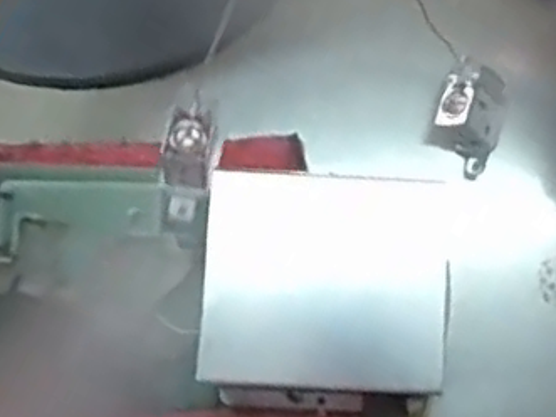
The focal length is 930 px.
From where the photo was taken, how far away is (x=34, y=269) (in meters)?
0.541

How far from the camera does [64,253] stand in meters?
0.538

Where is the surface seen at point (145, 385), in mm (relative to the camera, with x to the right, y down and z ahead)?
(-77, 103, 564)

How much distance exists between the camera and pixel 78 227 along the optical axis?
535 mm

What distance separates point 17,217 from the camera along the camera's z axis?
0.532 metres

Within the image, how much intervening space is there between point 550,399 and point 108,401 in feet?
0.909

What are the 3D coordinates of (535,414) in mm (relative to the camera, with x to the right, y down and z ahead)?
(165, 132, 595)

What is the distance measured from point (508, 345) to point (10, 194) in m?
0.330

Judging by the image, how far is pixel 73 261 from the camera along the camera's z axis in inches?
21.26

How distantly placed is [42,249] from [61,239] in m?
0.012

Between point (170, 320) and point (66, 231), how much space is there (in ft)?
0.264

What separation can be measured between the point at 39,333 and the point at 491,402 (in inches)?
11.31

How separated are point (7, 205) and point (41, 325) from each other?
83 mm

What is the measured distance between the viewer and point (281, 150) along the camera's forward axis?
0.571 m

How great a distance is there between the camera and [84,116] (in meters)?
0.787

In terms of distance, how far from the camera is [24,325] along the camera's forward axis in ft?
1.879

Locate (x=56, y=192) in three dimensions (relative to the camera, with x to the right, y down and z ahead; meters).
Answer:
(-0.123, -0.009, 0.533)

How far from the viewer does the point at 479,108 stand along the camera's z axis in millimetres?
546
